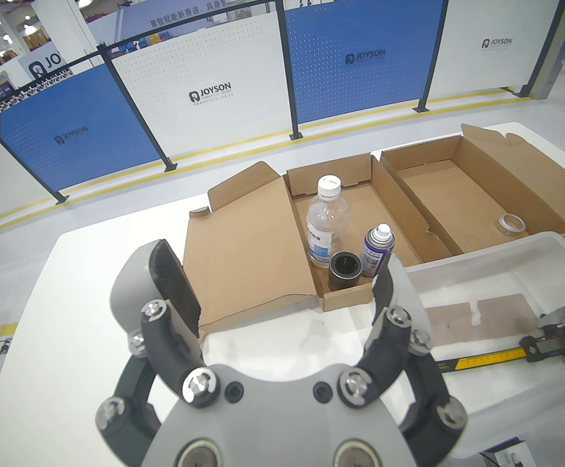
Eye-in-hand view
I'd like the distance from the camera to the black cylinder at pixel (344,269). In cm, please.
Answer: ~34.4 cm
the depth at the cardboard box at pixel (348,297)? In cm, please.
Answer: ~32.7 cm
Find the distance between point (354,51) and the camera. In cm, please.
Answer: ~183.5 cm
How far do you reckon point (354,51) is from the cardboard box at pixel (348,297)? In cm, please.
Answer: ~244.7 cm
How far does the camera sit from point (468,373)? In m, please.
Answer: ~0.274 m
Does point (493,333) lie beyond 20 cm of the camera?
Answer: yes
